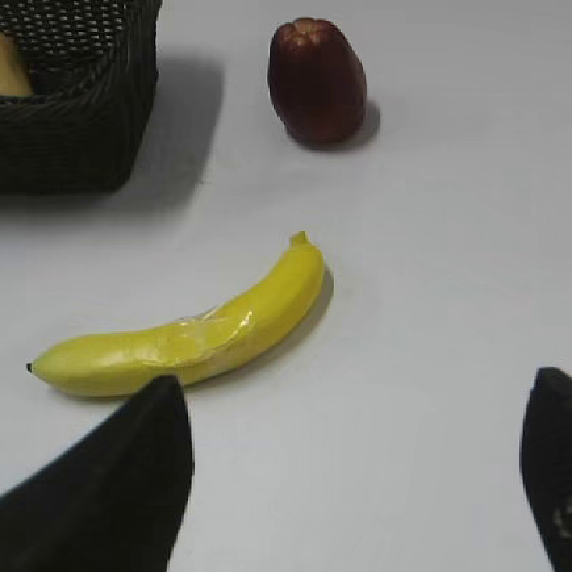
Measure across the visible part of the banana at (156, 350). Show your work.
Real size ≈ 16.1 cm
Edges: (66, 392), (323, 274)
Size in the image = √((323 − 66)² + (392 − 274)²) = 283 px
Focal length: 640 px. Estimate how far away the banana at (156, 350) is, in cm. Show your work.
Depth = focal length × real size / size in the image = 640 × 16.1 / 283 = 36.4 cm
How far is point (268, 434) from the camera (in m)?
0.360
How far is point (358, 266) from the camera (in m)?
0.424
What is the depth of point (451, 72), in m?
0.533
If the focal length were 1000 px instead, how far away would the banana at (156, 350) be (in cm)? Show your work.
Depth = focal length × real size / size in the image = 1000 × 16.1 / 283 = 56.9 cm
